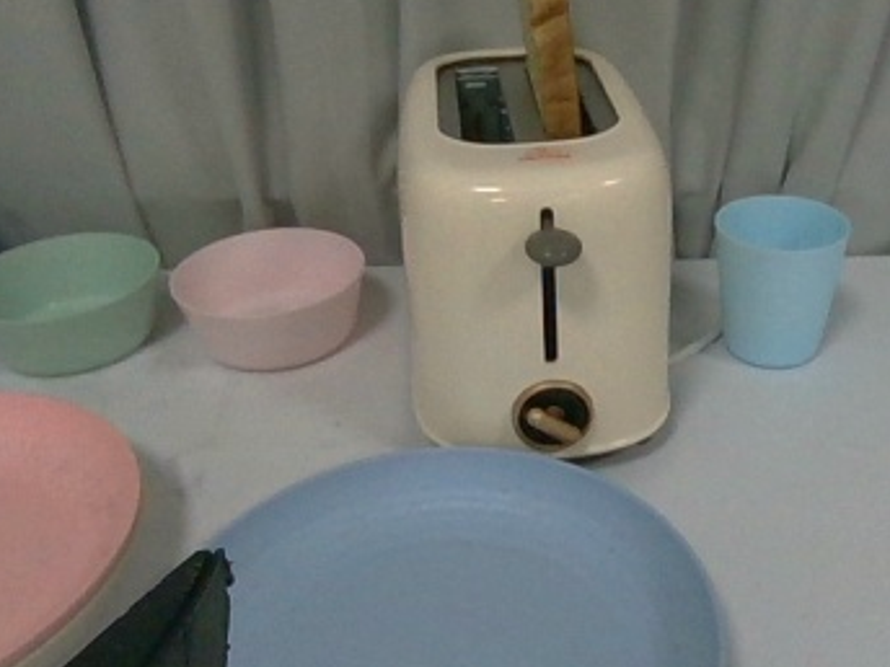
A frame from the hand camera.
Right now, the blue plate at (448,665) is 33.6 centimeters from the gripper tips.
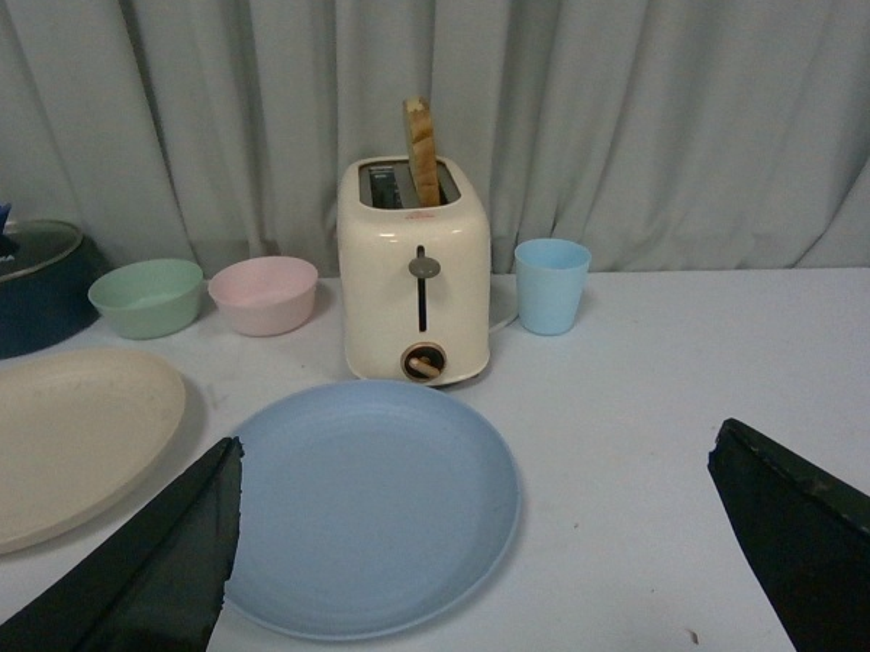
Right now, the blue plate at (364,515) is 32.7 centimeters from the gripper tips.
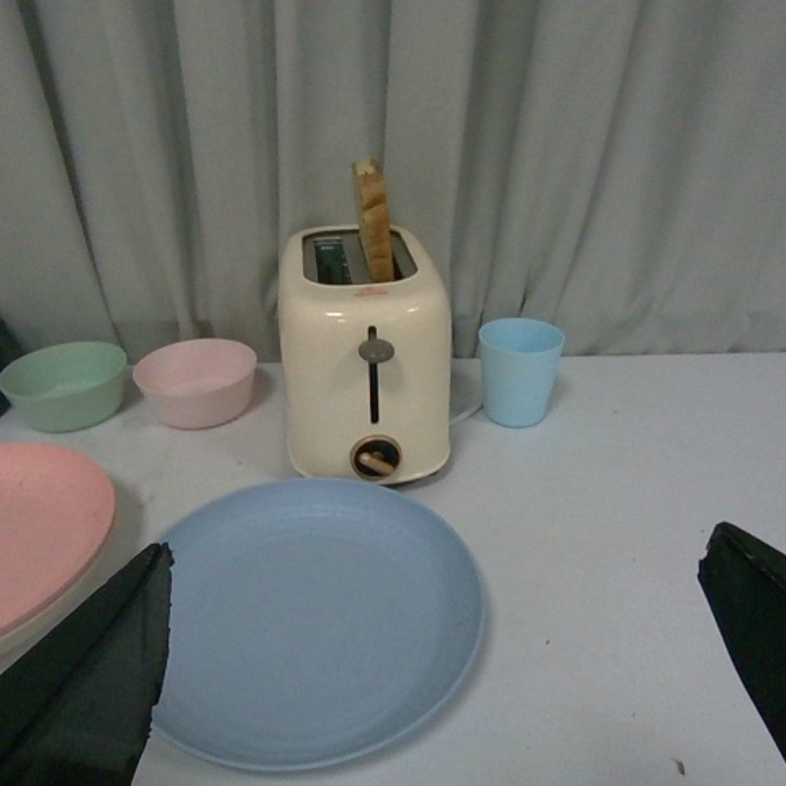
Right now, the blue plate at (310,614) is 33.6 centimeters from the gripper tips.
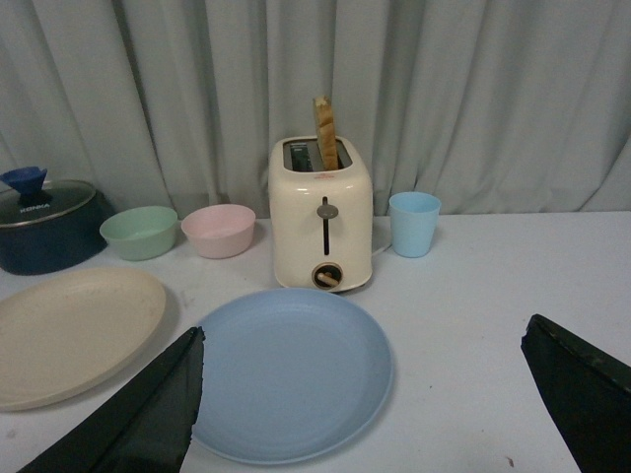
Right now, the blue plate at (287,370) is 33.7 centimeters from the gripper tips.
